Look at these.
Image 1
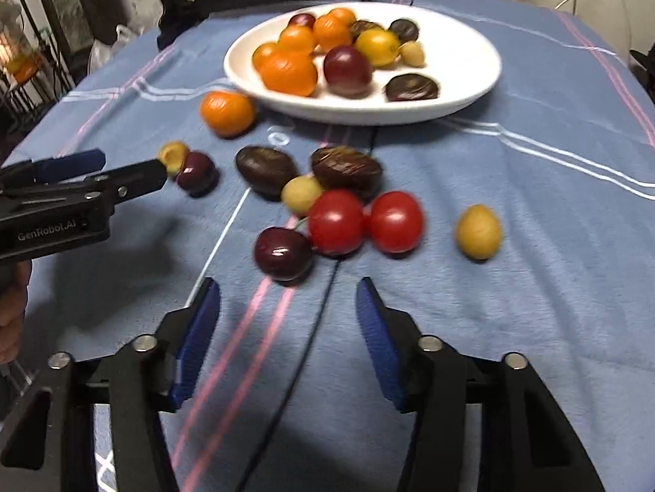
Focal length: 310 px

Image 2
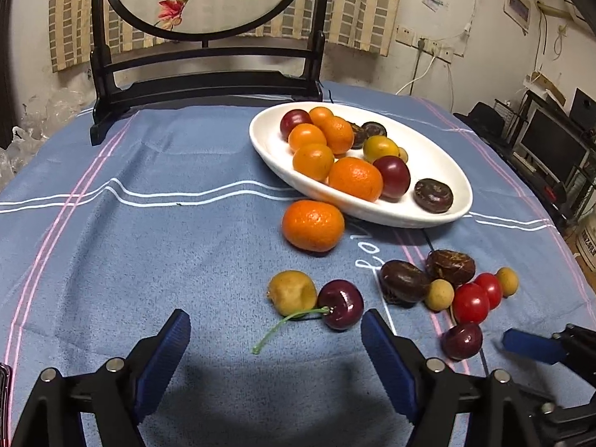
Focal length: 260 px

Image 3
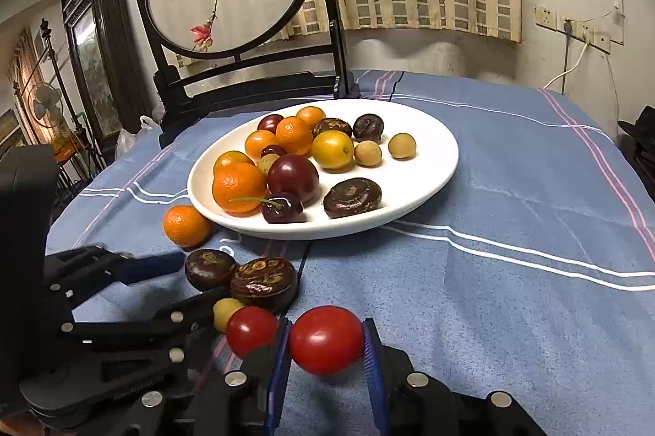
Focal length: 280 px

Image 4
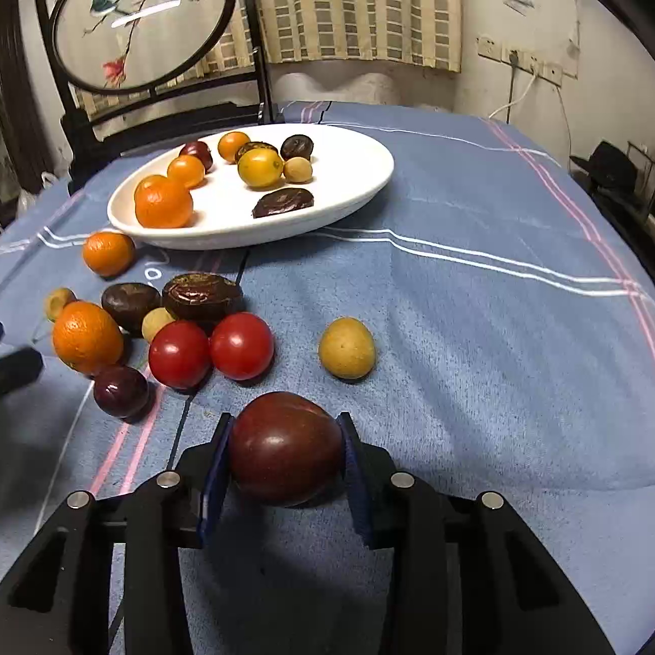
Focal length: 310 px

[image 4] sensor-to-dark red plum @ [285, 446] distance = 9.1 cm
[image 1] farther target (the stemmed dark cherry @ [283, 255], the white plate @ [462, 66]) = The white plate
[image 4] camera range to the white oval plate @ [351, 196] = 17.0 cm
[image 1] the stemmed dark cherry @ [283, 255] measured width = 2.8 cm
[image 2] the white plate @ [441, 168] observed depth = 26.4 cm
